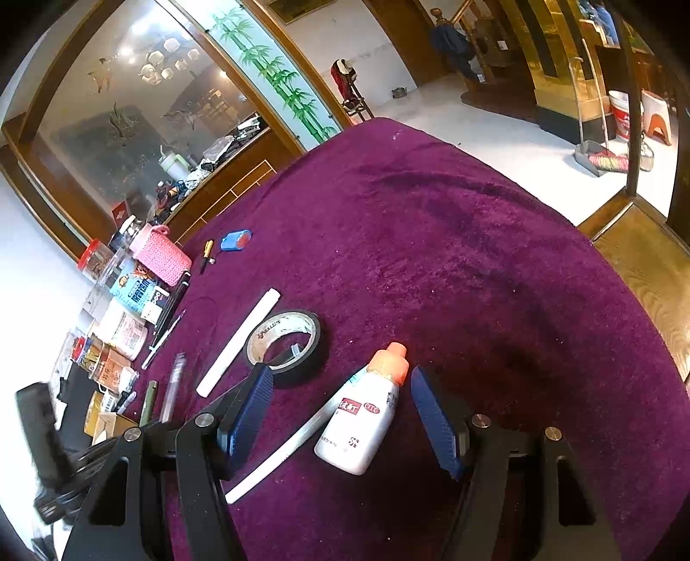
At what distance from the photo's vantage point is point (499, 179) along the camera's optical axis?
0.175 m

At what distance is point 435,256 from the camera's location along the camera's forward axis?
0.177 metres

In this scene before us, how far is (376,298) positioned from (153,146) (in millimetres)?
1491

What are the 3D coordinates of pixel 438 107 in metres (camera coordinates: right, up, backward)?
(1.123, 2.181, -2.319)

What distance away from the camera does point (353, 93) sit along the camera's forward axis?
2.361 metres

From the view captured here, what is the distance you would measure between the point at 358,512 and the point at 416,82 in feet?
16.713

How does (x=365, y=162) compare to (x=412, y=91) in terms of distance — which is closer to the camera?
(x=365, y=162)

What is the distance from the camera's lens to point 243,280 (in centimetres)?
32.2

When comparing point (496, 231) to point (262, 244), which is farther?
point (262, 244)

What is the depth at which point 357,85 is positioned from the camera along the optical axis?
3146 millimetres

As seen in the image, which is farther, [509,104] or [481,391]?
[509,104]

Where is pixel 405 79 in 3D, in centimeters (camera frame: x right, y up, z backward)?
(107.8, 361.6, -319.6)

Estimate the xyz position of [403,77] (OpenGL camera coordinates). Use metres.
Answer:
(1.030, 3.634, -3.165)

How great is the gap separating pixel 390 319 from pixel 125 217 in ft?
5.274

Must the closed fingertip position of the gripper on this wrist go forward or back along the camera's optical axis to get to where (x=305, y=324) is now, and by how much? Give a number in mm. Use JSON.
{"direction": "forward", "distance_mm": 62}

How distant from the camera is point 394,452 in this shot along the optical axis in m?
0.115

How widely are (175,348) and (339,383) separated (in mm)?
295

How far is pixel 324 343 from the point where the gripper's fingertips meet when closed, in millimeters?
51

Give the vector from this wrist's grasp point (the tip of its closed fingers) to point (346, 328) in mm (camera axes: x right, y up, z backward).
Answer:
(3, 15, -54)

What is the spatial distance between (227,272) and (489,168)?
0.361 metres

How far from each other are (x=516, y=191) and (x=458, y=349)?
0.433ft

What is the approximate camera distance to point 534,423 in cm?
8.5

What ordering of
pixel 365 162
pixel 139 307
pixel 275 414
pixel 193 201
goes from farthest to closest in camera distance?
pixel 193 201
pixel 139 307
pixel 365 162
pixel 275 414

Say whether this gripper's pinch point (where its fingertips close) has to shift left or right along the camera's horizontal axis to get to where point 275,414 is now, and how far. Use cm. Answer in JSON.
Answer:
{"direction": "left", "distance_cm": 4.7}

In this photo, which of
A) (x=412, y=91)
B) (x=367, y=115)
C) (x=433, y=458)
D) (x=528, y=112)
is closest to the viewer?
(x=433, y=458)

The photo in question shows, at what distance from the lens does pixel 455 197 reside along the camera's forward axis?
0.190 m

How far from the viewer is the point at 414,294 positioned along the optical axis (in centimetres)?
16.8
